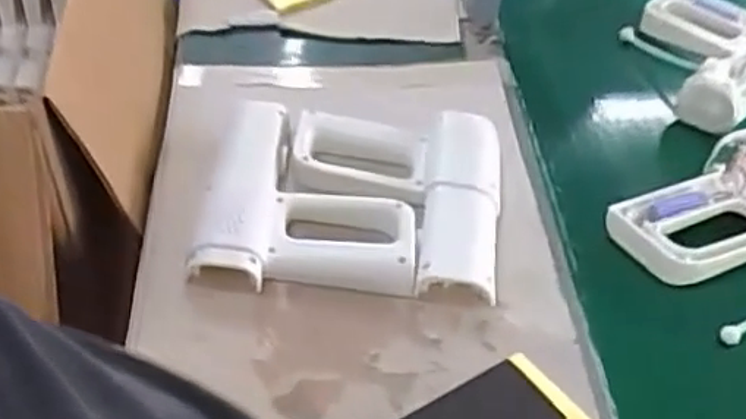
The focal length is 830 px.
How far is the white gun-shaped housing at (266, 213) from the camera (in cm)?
69.8
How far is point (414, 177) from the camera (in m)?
0.672
